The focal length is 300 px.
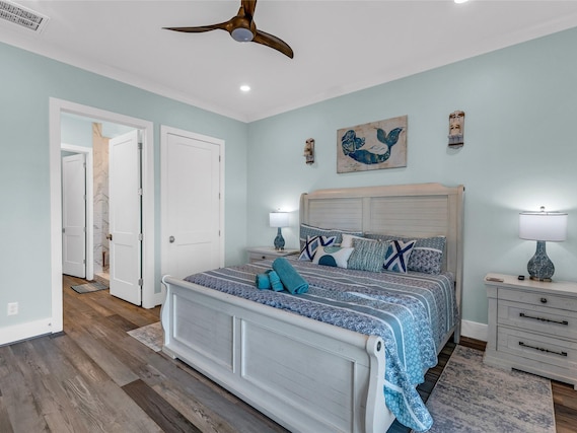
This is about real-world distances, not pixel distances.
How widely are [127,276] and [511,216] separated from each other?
4.29 m

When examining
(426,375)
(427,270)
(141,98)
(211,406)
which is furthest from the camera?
(141,98)

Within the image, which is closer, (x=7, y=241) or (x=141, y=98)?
(x=7, y=241)

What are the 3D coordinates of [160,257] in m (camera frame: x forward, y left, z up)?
(3.72, 1.63, -0.52)

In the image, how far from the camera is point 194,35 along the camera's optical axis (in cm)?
260

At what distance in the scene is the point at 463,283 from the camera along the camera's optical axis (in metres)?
2.98

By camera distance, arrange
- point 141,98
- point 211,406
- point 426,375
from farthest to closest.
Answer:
1. point 141,98
2. point 426,375
3. point 211,406

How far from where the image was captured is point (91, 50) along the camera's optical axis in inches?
110

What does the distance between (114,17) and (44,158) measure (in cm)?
144

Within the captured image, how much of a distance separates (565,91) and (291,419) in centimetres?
321

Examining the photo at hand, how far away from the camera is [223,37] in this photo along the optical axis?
2642mm

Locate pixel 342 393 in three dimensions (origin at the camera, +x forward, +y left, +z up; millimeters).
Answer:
(1488, -264, -879)

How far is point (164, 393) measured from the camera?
194cm

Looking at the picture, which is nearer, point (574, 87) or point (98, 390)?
point (98, 390)

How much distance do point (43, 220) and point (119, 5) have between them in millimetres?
2007

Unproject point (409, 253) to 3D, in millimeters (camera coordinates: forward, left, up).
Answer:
(2823, -1117, -341)

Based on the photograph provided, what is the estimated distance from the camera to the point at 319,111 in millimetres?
3993

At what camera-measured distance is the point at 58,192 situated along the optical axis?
9.29 ft

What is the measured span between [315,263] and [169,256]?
1969mm

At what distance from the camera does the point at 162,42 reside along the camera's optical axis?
2696 millimetres

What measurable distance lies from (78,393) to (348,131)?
3.56 m

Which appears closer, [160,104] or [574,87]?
[574,87]

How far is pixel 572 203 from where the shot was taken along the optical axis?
98.7 inches
